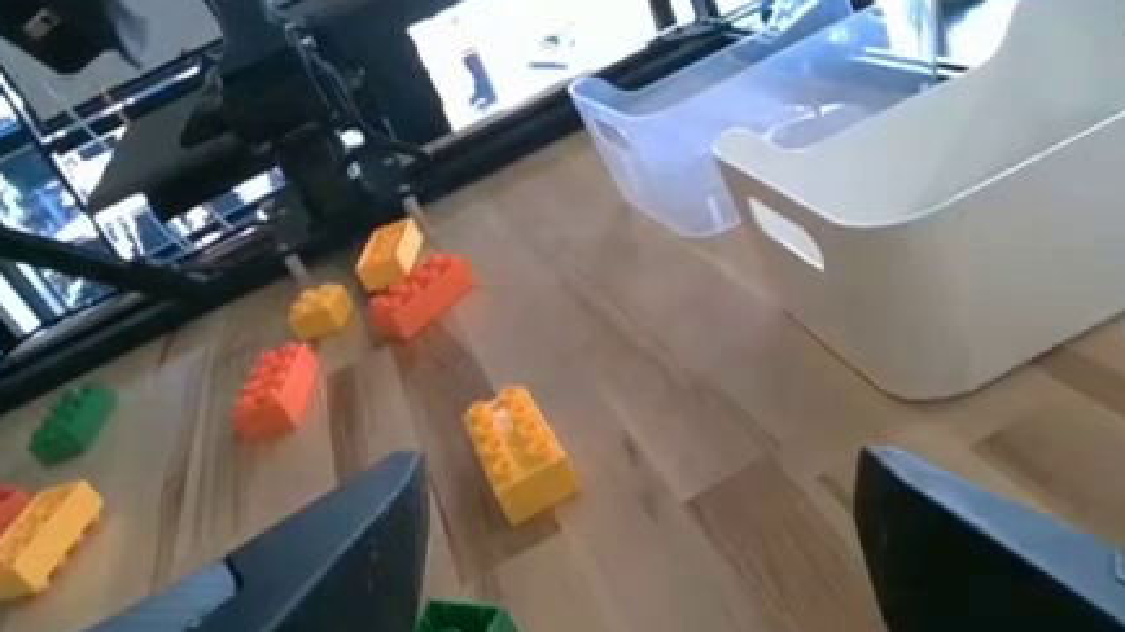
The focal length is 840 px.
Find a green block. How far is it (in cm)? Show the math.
Pixel: (68, 431)
Edges: (43, 465), (102, 386)
Size in pixels = √((102 - 43)² + (465 - 386)²) = 99 px
Real size ≈ 6.7 cm
Distance from the camera = focal length × real size / size in pixels = 840 × 6.7 / 99 = 56.8 cm
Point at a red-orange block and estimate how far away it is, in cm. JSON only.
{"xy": [276, 400], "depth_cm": 47.3}
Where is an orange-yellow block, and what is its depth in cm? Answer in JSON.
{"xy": [27, 555], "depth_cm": 42.6}
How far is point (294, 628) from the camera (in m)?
0.068
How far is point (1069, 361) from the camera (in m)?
0.306
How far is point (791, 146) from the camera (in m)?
0.478
